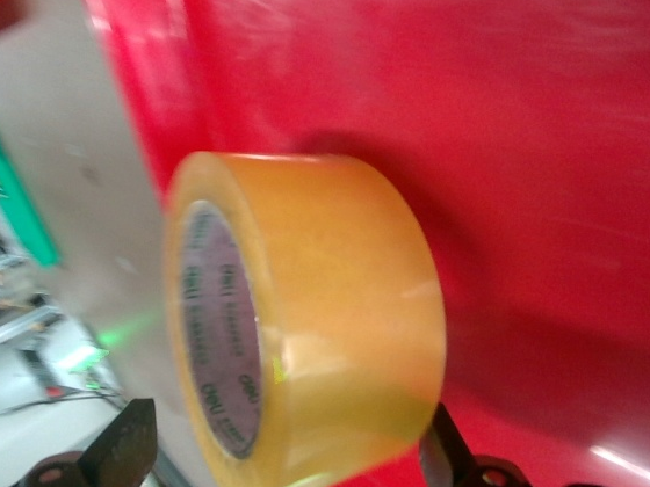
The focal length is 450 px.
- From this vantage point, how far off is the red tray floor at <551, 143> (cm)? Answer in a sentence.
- It's roughly 10.6 cm from the lens.
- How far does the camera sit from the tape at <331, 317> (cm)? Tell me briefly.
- Around 10.5 cm.
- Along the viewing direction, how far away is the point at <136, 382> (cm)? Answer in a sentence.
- It's about 90.0 cm away.
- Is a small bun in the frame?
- Nope
